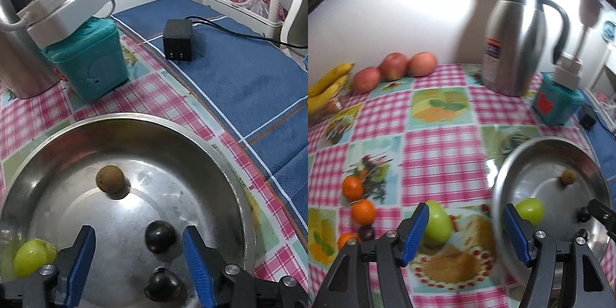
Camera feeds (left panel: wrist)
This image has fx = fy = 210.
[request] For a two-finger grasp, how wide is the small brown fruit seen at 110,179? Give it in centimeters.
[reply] 2.4
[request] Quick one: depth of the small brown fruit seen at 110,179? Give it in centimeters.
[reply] 17.4
